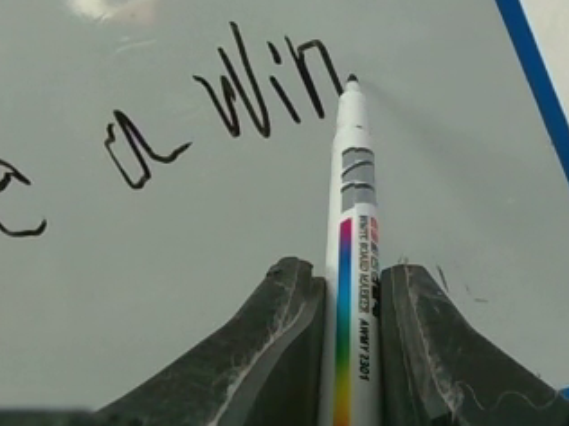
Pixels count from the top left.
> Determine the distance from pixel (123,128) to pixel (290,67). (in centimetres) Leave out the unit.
5.7
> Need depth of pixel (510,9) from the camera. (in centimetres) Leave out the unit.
20.2
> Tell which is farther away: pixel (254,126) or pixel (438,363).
pixel (254,126)
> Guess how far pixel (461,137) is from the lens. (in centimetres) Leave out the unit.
22.4
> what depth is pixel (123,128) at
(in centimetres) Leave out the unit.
24.3
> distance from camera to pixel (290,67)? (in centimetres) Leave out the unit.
22.3
